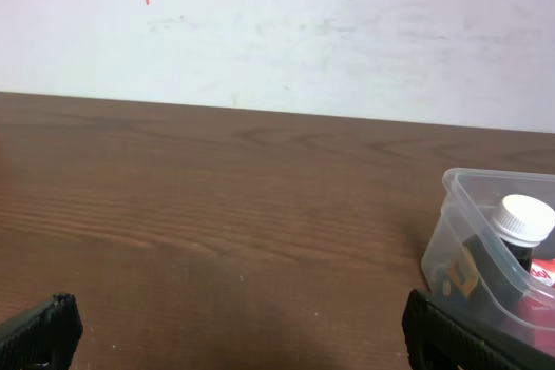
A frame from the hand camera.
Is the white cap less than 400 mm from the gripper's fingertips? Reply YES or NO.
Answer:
YES
